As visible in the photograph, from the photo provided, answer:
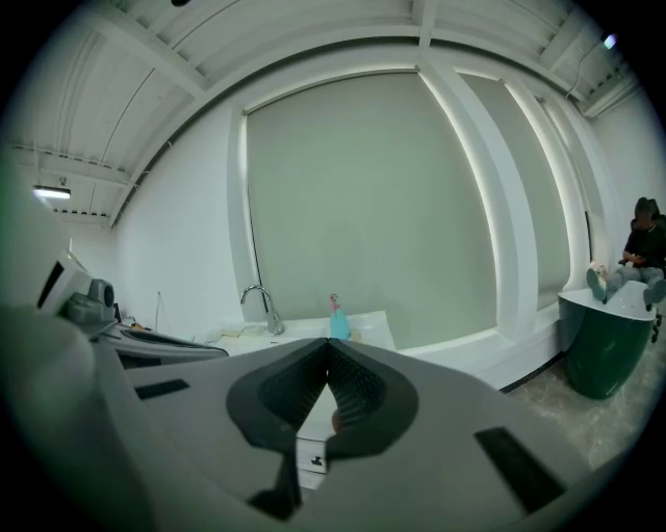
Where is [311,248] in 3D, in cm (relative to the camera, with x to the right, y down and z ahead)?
(-12.8, -9.0, 92.0)

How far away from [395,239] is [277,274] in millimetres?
748

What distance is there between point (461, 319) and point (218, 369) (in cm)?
113.8

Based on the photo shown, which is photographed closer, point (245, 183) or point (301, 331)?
point (301, 331)

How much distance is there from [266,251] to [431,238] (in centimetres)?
99.9

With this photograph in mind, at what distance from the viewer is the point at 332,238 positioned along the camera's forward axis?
89.3cm

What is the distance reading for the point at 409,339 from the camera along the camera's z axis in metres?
0.843

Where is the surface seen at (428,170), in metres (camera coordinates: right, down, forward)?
(0.556, -0.547, 0.761)

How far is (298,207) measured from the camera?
92.0 cm

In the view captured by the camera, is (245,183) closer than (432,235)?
No

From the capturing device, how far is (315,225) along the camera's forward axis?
90.7cm

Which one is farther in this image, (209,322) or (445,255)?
(209,322)

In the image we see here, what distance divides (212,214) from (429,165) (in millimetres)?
1362

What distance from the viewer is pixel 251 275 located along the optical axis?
0.950 metres

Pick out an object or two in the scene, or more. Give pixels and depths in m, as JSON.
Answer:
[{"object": "curved chrome tap", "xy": [276, 324], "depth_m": 0.669}]

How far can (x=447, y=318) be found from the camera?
79.1 cm

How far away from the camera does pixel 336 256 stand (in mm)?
895

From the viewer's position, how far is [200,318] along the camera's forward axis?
912mm
